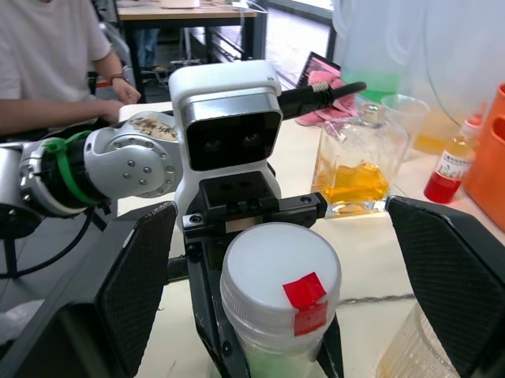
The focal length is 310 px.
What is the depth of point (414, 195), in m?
0.45
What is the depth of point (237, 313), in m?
0.10
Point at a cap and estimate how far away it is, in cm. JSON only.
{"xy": [280, 272], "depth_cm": 9.9}
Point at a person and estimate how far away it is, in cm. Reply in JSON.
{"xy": [47, 64], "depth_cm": 86.8}
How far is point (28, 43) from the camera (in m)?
0.81
